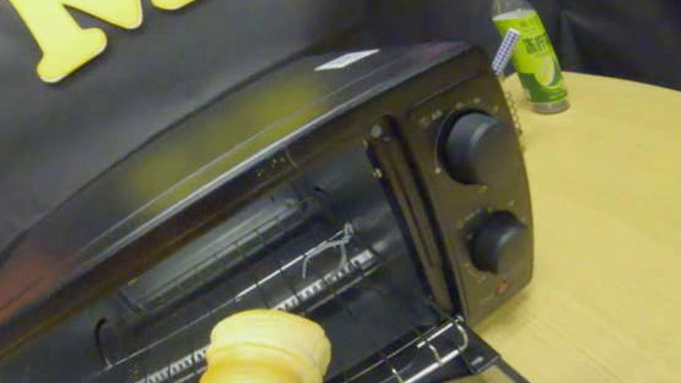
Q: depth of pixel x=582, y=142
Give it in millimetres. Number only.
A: 375
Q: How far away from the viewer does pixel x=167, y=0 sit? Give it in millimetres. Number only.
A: 495
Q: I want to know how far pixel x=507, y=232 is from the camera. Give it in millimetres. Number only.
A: 189
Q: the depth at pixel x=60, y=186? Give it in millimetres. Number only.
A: 464
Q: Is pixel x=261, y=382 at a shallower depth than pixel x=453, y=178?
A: Yes.
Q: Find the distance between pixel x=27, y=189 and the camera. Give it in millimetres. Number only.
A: 444
